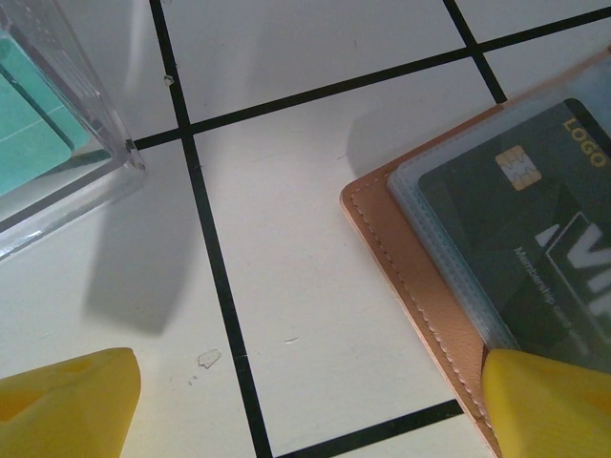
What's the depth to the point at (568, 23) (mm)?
127 millimeters, roughly.
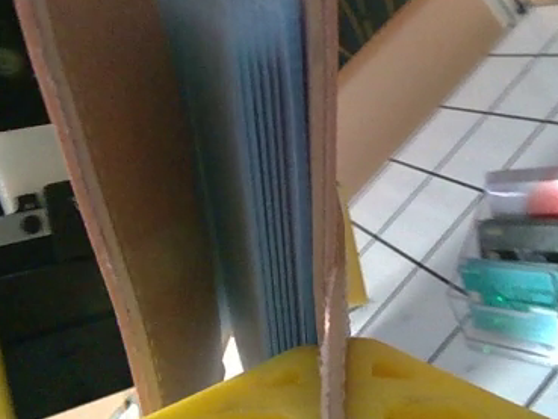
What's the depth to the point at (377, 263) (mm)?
645 millimeters, roughly.
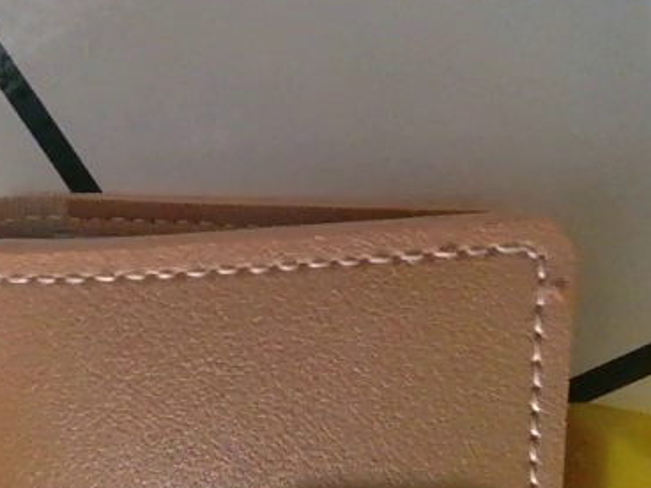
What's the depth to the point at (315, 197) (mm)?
89 millimeters, roughly.
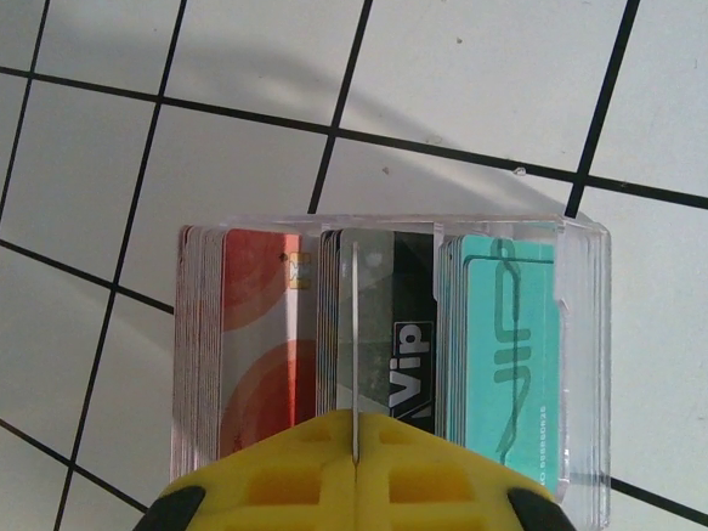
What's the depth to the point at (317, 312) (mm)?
139 millimeters, roughly.
